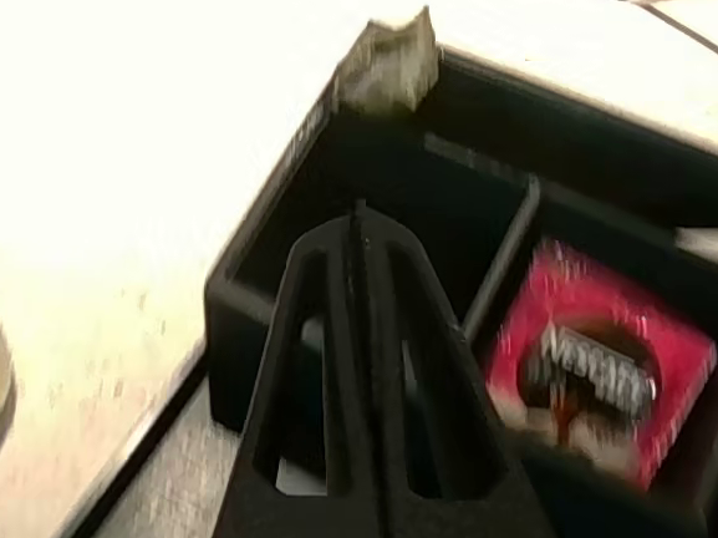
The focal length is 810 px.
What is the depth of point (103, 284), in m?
0.33
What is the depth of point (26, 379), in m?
0.30
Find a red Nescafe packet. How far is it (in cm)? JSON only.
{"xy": [599, 368], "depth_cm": 24.3}
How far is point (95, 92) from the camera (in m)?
0.40
